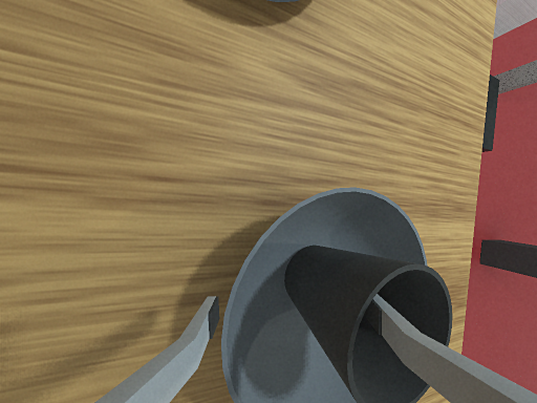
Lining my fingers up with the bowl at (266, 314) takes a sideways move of 13 mm left.
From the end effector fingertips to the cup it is 26 mm.
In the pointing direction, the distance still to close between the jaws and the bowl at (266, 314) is 67 mm.
